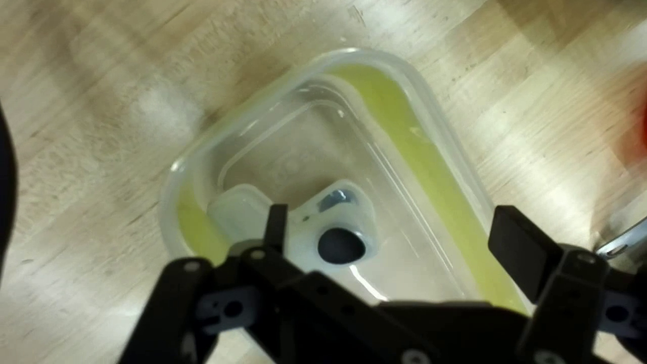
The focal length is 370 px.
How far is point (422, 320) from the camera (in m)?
0.091
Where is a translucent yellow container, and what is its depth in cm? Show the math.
Position in the image: (337, 147)
Opposite edges: (173, 164), (480, 182)
Span in pixels = √((480 − 173)² + (182 − 164)²) = 308 px
Physical span ≈ 18.0 cm
Depth = focal length × physical span ÷ span in pixels = 370 × 18.0 ÷ 308 = 21.6 cm
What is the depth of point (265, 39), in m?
0.183
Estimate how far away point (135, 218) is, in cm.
19.3
